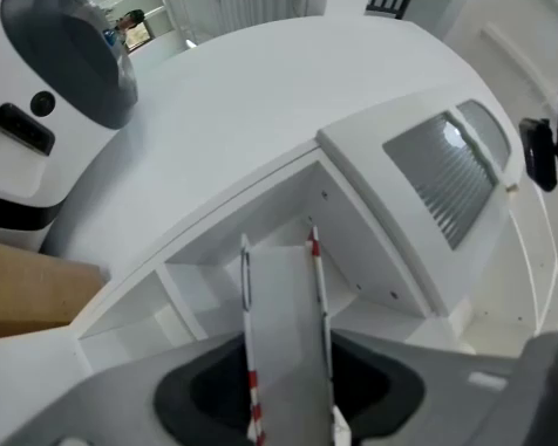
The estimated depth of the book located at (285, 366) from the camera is 3 in.
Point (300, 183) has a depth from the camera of 11 in.
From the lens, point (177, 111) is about 21 in away.
